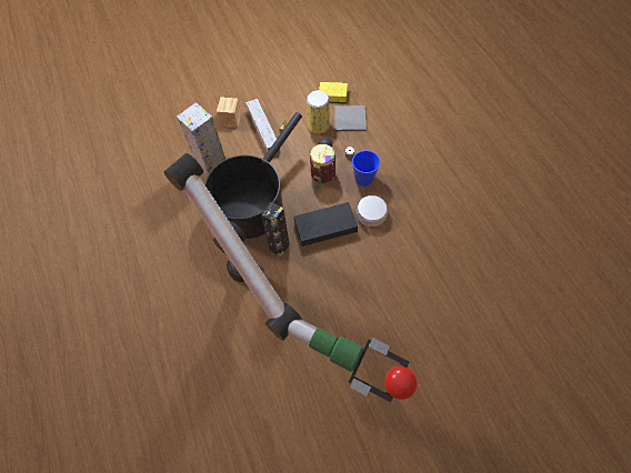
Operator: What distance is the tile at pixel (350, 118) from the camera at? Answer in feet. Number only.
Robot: 5.0
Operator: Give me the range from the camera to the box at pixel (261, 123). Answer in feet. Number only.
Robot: 4.8
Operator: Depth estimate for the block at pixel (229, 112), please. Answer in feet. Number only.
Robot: 4.8
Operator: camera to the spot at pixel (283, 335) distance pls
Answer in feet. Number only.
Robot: 3.3
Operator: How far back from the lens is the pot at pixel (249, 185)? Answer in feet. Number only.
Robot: 4.7
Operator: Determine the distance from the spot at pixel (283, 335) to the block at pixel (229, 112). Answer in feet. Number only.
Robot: 2.5
